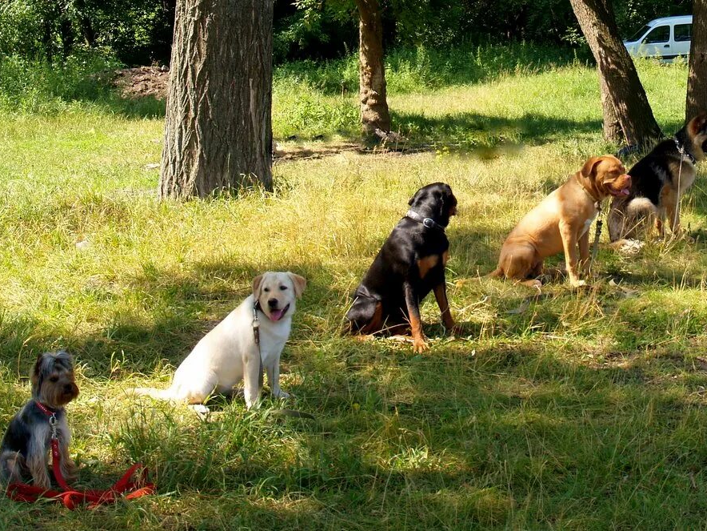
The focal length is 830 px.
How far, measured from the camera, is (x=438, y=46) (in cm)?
3196

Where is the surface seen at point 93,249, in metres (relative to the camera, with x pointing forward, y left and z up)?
(8.14, 2.53, 0.16)

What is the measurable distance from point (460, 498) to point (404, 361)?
6.39ft

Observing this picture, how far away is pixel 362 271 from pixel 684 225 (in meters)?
4.03

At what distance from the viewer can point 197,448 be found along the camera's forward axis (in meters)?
4.52

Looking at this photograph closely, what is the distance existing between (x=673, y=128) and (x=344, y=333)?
41.7ft

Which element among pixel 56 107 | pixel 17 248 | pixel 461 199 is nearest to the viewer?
pixel 17 248

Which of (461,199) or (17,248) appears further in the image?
(461,199)

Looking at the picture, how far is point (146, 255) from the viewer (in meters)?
7.96

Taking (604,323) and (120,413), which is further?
(604,323)

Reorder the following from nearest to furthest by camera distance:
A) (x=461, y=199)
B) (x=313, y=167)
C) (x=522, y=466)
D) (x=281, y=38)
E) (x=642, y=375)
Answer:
(x=522, y=466) → (x=642, y=375) → (x=461, y=199) → (x=313, y=167) → (x=281, y=38)

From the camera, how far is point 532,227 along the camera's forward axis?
7646mm

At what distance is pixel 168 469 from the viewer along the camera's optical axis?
14.2 feet

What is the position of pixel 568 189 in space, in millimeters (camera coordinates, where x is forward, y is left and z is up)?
(7474, -1934, 684)

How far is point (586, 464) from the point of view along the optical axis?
14.7ft

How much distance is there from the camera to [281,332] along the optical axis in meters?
4.98

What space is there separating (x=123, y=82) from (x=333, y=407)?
2004 centimetres

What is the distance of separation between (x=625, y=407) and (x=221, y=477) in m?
2.55

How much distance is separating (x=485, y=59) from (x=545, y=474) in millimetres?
25672

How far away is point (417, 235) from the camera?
6.18 m

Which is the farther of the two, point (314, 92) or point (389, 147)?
point (314, 92)

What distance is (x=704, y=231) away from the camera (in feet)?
30.2

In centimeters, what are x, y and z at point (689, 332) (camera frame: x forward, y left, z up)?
(644, -262, -52)
